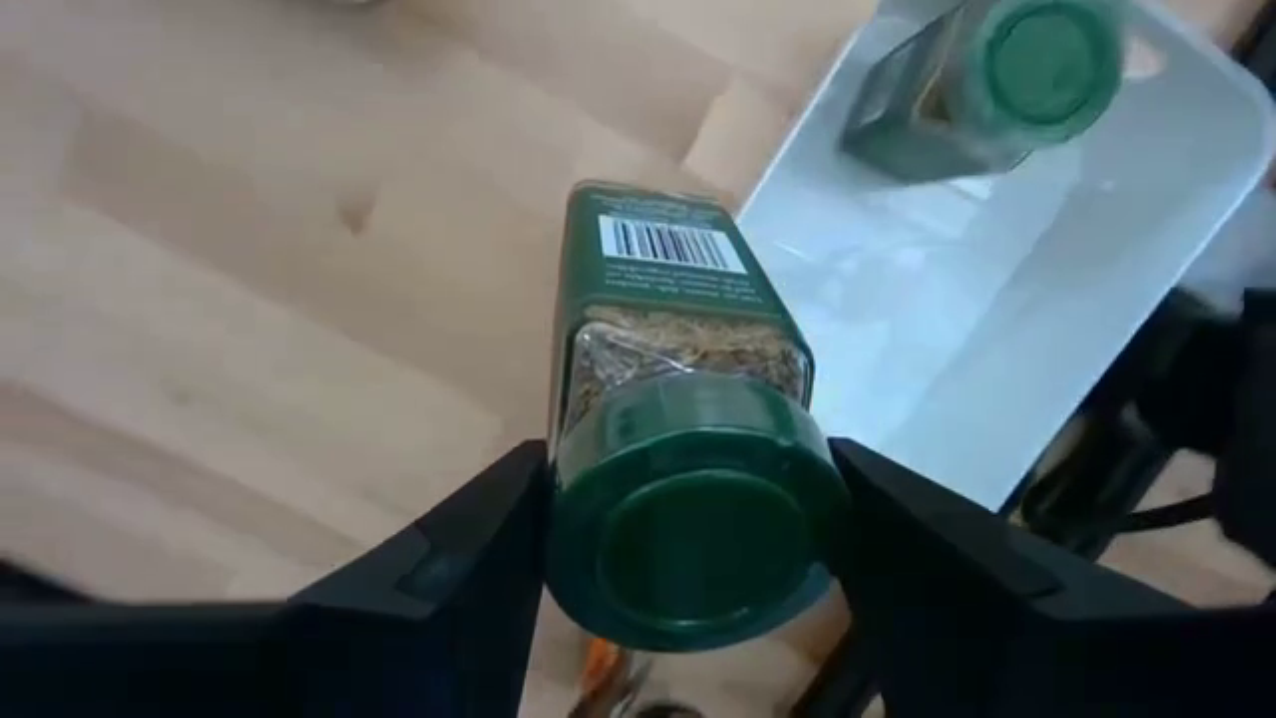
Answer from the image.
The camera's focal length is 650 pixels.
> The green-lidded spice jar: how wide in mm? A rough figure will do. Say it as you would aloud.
Forty-two millimetres.
